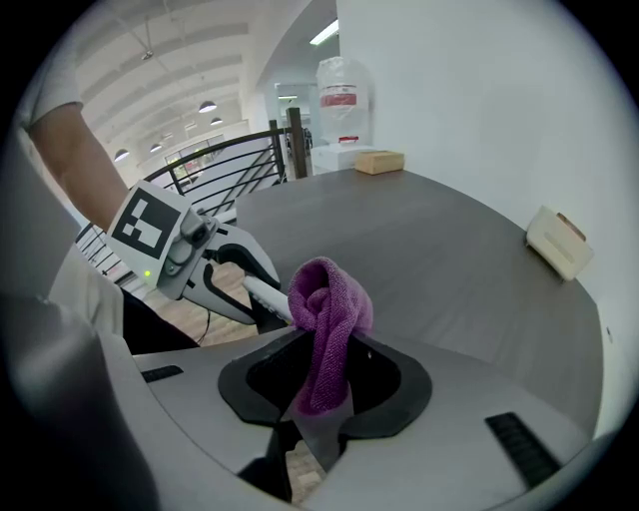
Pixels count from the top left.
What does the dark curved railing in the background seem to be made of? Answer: Mostly metal
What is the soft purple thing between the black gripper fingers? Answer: A cloth or small towel
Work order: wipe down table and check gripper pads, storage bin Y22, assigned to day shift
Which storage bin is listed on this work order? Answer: Bin Y22
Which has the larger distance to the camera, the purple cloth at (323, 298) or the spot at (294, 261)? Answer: spot at (294, 261)
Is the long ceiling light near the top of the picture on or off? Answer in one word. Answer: On
